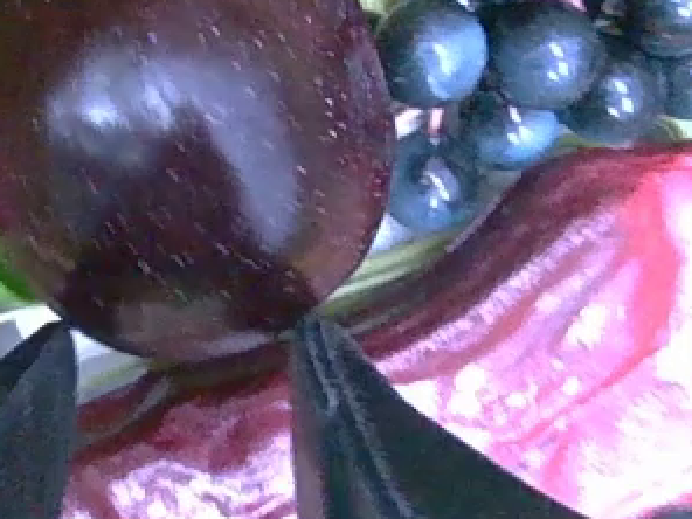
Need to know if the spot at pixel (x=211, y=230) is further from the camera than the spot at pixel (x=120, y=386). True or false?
false
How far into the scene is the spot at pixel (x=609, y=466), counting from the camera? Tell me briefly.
Somewhere near 18.6 cm.
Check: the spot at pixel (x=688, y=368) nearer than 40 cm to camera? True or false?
true
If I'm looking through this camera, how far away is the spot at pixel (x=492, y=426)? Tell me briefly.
It's 17.9 cm away.
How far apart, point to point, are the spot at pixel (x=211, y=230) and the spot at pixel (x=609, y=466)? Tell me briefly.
Around 9.7 cm, point to point.
